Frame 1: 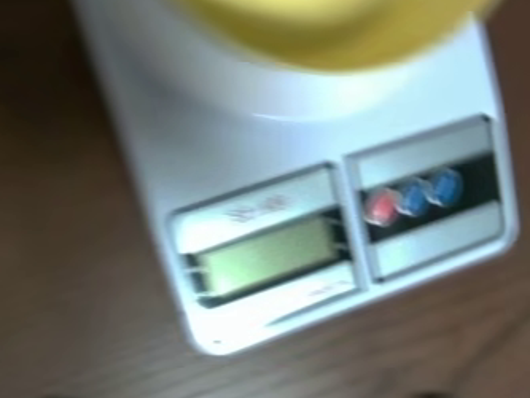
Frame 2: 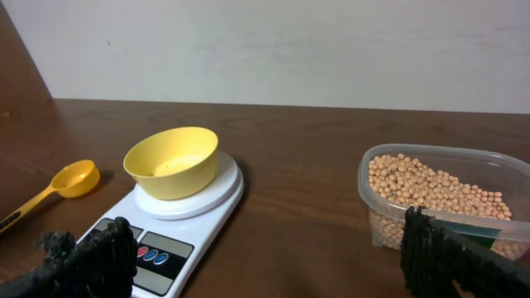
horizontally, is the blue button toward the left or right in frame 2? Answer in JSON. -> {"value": "left"}
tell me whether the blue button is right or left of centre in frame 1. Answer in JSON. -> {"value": "right"}
